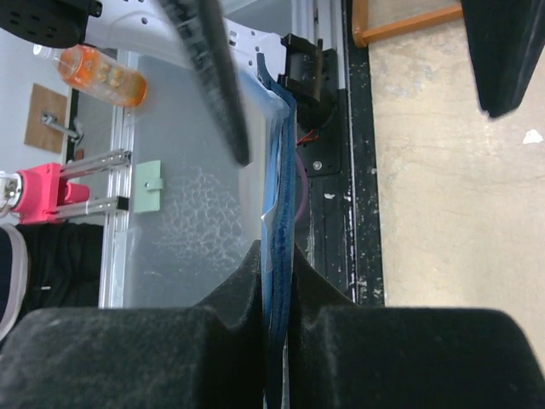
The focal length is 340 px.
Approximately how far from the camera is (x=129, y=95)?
0.73m

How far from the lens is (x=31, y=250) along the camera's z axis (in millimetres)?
975

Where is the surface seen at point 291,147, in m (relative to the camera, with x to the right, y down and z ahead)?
(0.004, -0.018, 0.100)

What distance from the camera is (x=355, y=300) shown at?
1.517 ft

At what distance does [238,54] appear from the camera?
13.82 inches

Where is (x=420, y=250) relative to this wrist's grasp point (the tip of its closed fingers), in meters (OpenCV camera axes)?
(0.183, 0.038, 0.277)

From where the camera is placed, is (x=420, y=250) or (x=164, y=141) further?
(x=164, y=141)

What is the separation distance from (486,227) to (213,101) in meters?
0.40

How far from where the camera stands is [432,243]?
16.53 inches

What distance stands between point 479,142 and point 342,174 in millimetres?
177

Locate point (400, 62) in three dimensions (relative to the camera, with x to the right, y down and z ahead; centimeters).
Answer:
(17.4, -20.7, 47.0)

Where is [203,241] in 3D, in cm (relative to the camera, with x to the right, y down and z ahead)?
(-13.7, 5.9, 61.2)

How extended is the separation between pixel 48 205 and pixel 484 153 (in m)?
0.94

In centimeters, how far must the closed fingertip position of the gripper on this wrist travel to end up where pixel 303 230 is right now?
36.2

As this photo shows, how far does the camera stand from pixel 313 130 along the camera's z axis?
0.51 m

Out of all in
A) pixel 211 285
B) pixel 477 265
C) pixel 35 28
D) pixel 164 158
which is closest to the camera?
pixel 35 28

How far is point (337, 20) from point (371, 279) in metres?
0.40

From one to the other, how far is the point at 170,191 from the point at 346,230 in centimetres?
37.5

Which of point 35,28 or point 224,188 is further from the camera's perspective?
point 224,188

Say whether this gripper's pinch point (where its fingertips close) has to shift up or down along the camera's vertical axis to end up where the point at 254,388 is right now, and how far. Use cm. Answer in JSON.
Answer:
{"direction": "down", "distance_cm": 2.2}

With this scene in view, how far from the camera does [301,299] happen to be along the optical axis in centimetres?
8.1

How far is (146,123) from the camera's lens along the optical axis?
745mm

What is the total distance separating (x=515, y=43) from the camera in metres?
0.09

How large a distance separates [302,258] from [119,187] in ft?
2.48

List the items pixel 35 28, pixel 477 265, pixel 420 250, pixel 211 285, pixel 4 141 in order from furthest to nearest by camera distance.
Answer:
pixel 4 141, pixel 211 285, pixel 420 250, pixel 477 265, pixel 35 28

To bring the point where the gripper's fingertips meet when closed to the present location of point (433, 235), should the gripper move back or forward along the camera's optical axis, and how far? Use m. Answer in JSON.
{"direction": "forward", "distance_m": 0.271}

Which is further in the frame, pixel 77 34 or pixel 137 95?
pixel 137 95
